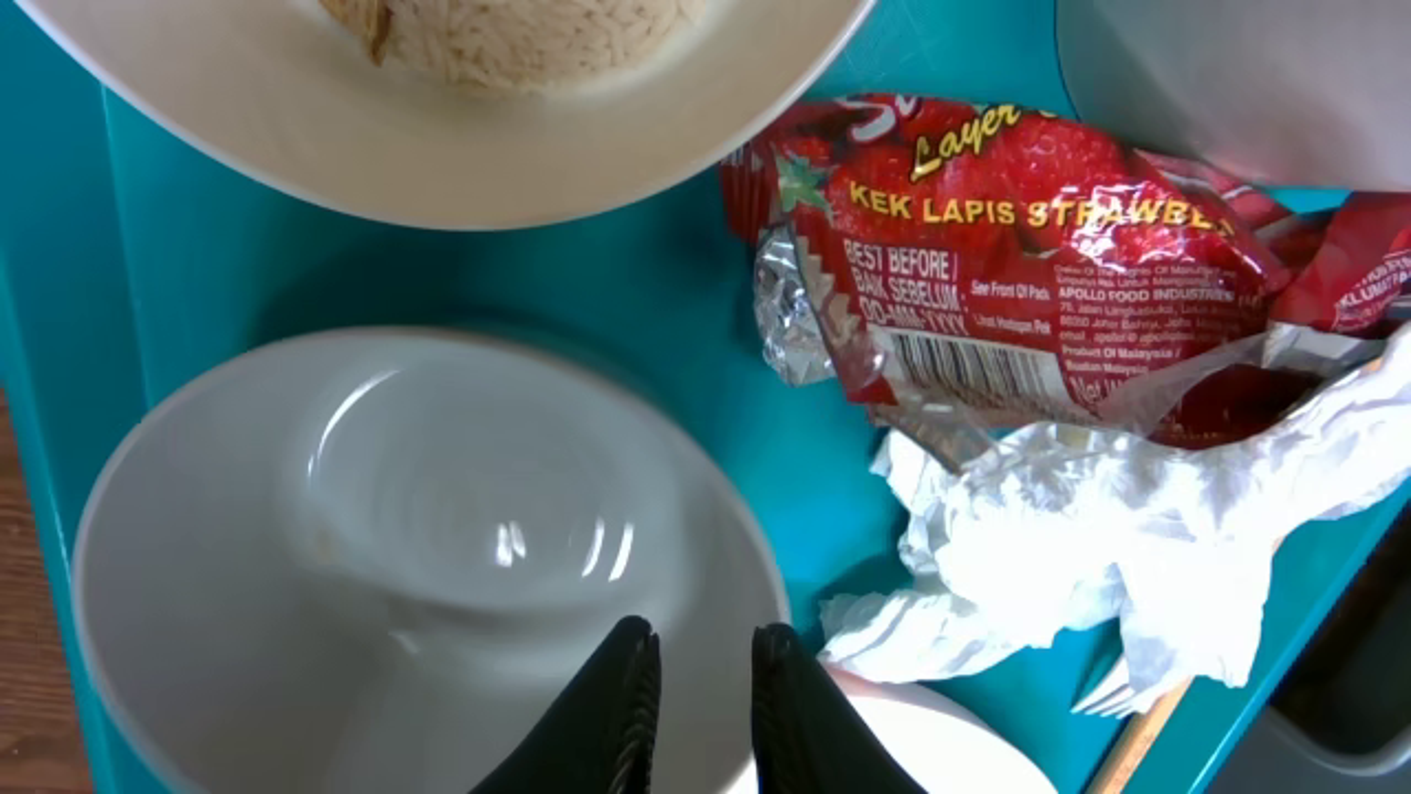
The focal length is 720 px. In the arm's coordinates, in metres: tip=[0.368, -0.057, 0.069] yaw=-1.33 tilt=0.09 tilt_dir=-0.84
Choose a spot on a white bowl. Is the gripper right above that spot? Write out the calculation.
White bowl: at (243, 69)
Where the gripper would land: (678, 419)
Gap right in the picture ≈ -0.063 m
Gap up in the picture ≈ 0.071 m
Picture right, in the arm's axes = (cos(yaw), sin(yaw)) = (cos(-1.33), sin(-1.33)) = (0.238, -0.971)
Picture up, in the arm's axes = (-sin(yaw), cos(yaw)) = (0.971, 0.238)
Move = gap right * picture right + gap up * picture up = -0.063 * (0.238, -0.971) + 0.071 * (0.971, 0.238) = (0.054, 0.078) m
Goal = tip + move = (0.368, -0.057) + (0.054, 0.078) = (0.422, 0.021) m
Distance to move = sqrt(0.054^2 + 0.078^2) = 0.095 m
Lined up (within 0.02 m)? 0.095 >= 0.02, so no
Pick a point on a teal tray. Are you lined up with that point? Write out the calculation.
Teal tray: at (173, 265)
Where the gripper would land: (678, 419)
Gap right in the picture ≈ -0.099 m
Gap up in the picture ≈ 0.036 m
Picture right, in the arm's axes = (cos(yaw), sin(yaw)) = (cos(-1.33), sin(-1.33)) = (0.238, -0.971)
Picture up, in the arm's axes = (-sin(yaw), cos(yaw)) = (0.971, 0.238)
Move = gap right * picture right + gap up * picture up = -0.099 * (0.238, -0.971) + 0.036 * (0.971, 0.238) = (0.011, 0.105) m
Goal = tip + move = (0.368, -0.057) + (0.011, 0.105) = (0.379, 0.048) m
Distance to move = sqrt(0.011^2 + 0.105^2) = 0.106 m
Lined up (within 0.02 m)? 0.106 >= 0.02, so no
